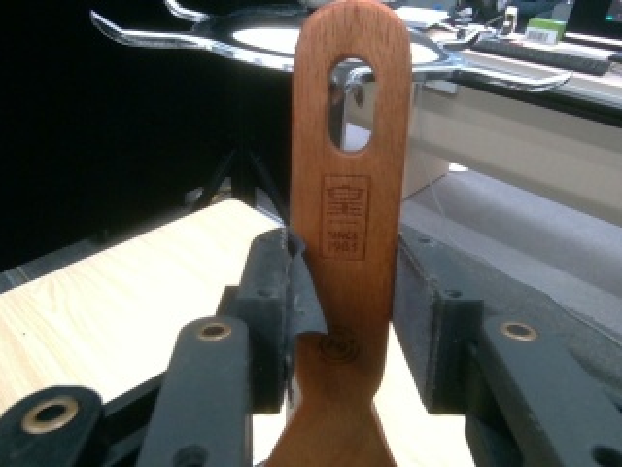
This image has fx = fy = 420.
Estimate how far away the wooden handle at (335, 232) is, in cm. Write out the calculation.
Real size ≈ 2.2 cm
Edges: (297, 231), (396, 235)
Size in the image = √((396 − 297)² + (235 − 231)²) = 99 px
Depth = focal length × real size ÷ size in the image = 420 × 2.2 ÷ 99 = 9.3 cm
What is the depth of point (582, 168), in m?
1.55
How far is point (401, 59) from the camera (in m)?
0.09
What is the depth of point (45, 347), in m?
0.49
